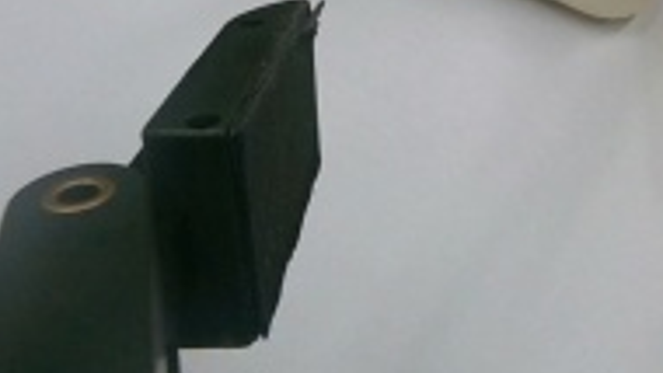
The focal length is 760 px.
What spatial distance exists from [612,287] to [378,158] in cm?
9.5

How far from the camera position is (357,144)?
288mm

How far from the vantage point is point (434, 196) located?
10.72 inches

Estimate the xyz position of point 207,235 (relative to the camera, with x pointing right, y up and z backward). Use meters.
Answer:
(-0.013, -0.005, -0.085)

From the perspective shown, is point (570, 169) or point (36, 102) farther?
point (36, 102)

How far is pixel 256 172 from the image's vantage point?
0.279 ft

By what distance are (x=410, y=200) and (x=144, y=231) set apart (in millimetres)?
201

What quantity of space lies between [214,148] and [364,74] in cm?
23.6

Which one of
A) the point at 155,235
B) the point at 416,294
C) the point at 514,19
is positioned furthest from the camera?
the point at 514,19

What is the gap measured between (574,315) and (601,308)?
0.010 meters

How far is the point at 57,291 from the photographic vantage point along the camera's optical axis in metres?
0.069

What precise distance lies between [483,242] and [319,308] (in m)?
0.060

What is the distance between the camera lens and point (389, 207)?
0.270m

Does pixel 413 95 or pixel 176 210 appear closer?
pixel 176 210

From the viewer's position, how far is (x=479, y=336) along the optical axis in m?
0.239

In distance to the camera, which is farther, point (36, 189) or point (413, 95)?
point (413, 95)

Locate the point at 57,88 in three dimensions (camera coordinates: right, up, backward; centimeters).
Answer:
(-10.2, 3.8, -30.6)

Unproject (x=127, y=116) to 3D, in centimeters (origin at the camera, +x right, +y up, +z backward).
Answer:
(-7.4, 2.7, -29.6)

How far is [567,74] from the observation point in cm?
31.1

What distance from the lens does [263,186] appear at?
0.088m

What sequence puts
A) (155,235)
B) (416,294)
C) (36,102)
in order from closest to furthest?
(155,235) → (416,294) → (36,102)

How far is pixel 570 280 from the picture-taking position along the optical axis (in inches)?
9.86

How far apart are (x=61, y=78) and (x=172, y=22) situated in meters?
0.050
